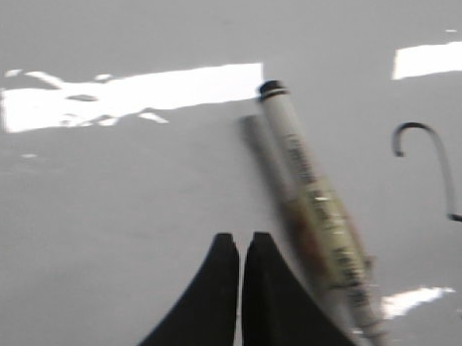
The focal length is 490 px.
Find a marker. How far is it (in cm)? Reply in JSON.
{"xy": [343, 256], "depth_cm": 19.8}
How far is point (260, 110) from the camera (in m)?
0.23
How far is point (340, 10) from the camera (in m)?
0.28
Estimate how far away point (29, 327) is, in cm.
16.8
